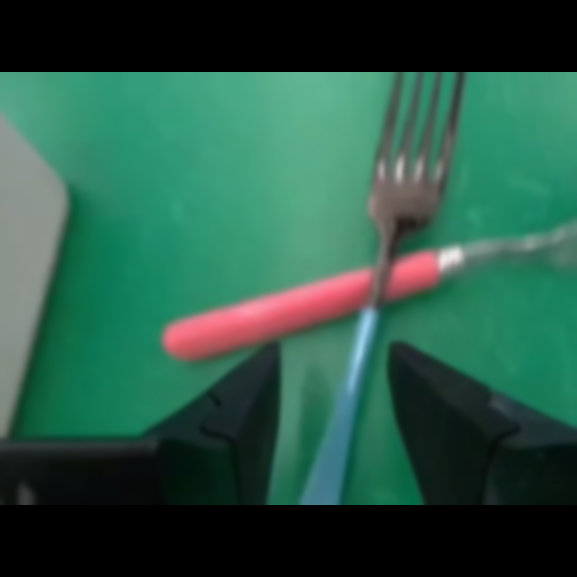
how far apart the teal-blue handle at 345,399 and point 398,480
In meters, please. 0.029
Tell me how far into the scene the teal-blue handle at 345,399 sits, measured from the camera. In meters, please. 0.128
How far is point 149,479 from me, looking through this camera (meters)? 0.036
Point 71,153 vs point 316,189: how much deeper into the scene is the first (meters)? 0.043
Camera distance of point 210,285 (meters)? 0.159
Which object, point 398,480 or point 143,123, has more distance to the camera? point 143,123
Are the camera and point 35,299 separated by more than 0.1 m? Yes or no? yes
